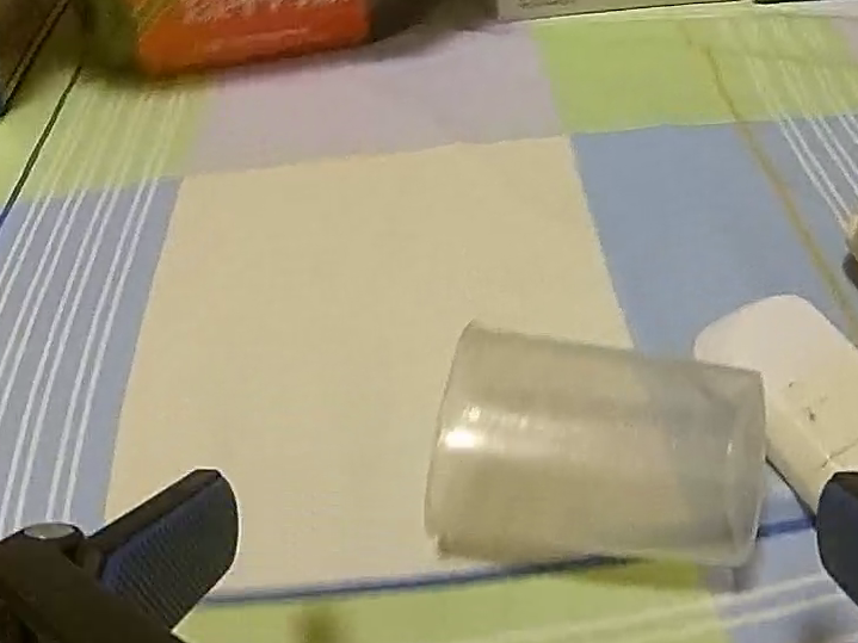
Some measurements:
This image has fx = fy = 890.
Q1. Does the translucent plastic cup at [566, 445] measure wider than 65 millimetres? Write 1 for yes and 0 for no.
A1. 0

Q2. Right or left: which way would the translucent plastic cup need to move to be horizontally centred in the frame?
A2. left

